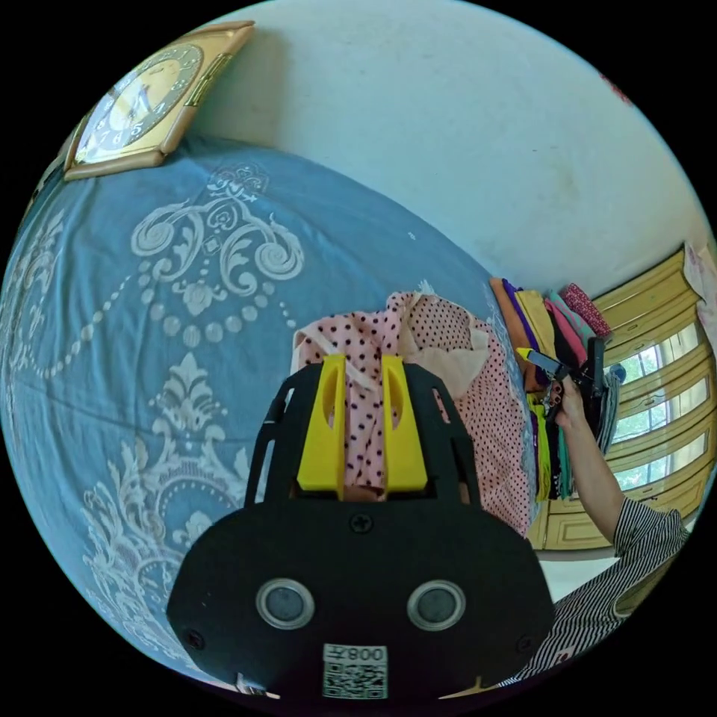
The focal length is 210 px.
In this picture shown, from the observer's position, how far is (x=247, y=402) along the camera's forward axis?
0.25 m

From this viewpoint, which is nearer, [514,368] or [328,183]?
[328,183]

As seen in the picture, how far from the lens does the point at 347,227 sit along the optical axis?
1.486ft

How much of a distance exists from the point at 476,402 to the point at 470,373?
0.09 meters

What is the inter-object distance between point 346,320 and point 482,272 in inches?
39.97

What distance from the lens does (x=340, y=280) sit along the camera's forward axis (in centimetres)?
39.4

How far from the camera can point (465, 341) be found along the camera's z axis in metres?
0.57

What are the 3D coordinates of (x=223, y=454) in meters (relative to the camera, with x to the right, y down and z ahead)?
(-0.174, 0.113, 0.215)

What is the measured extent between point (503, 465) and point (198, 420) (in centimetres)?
76.1

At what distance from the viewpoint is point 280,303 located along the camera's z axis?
315 mm

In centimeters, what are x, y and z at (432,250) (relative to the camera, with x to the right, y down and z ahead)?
(24.9, -40.6, 65.9)

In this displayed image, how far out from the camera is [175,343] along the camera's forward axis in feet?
0.70

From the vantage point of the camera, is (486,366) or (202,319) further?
(486,366)

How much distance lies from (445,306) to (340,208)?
0.40 m

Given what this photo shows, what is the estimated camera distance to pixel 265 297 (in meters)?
0.30

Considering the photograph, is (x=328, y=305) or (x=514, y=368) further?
(x=514, y=368)

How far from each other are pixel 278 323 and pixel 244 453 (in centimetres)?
19.5

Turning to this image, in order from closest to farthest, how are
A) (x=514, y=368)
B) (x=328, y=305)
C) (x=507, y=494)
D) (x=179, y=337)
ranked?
(x=179, y=337) < (x=328, y=305) < (x=507, y=494) < (x=514, y=368)

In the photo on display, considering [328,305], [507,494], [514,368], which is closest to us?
[328,305]

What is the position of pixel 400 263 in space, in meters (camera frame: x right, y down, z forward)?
(0.104, -0.274, 0.523)

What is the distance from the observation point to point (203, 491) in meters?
0.19

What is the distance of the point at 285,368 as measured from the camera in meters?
0.29

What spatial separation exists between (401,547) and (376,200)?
0.79 metres
